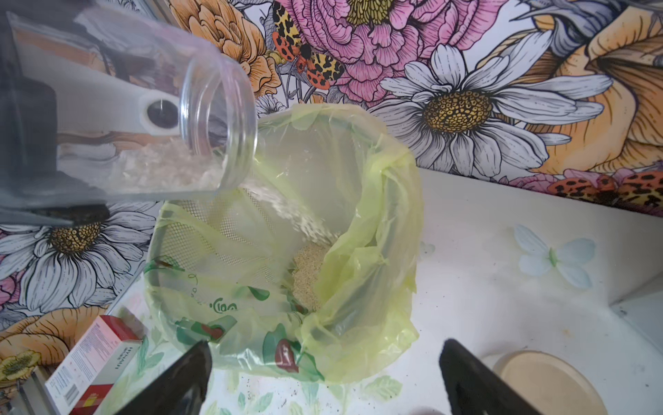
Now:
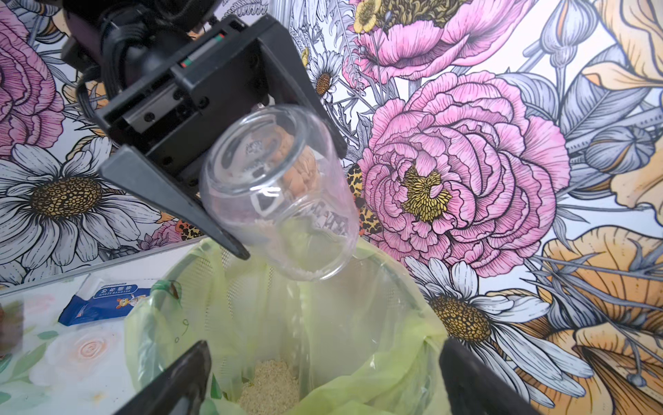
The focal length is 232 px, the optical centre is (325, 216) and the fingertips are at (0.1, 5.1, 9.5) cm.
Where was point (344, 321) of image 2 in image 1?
[331, 187]
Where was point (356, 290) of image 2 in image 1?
[325, 156]
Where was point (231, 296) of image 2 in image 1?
[229, 229]
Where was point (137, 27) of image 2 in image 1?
out of view
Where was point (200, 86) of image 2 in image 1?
out of view
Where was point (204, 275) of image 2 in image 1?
[185, 234]
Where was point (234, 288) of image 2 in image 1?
[227, 223]
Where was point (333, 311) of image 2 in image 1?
[319, 185]
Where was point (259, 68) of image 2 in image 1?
out of view
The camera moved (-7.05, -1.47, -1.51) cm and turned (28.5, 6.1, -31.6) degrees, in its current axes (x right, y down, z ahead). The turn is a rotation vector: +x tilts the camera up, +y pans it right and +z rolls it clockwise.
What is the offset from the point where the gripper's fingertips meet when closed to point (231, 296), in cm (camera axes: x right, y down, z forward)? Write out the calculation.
In image 1: (229, 229)
Lens distortion: small
Corrected for the turn = (229, 229) rotated by (-28.5, -6.1, 31.6) degrees = (162, 282)
Disparity in x = 162 - 231 = -69 px
Pixels from centre = 162 - 325 = -163 px
Depth = (focal length * move right - pixels from centre * move ahead) / disparity = (232 * (-7.05) - (-163) * (-1.51)) / (-69) = (-1635.6 - 246.13) / (-69) = -1881.73 / (-69) = 27.3 cm
Right of the camera ≈ -11.1 cm
Down from the camera ≈ 8.7 cm
From the fingertips = (right, down, depth) - fingertips = (-11.1, 8.7, 27.3) - (0.1, 5.1, 9.5) = (-11.2, 3.6, 17.8) cm
Between the fingers? no
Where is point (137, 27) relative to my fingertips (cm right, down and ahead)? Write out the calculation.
In image 1: out of view, so can't triangulate
Depth ≈ 13.5 cm
Right of the camera ≈ -11.0 cm
Down from the camera ≈ -10.3 cm
From the fingertips = (right, down, depth) - fingertips = (-11.0, -10.3, 13.5) - (0.1, 5.1, 9.5) = (-11.1, -15.4, 4.0) cm
Between the fingers? no
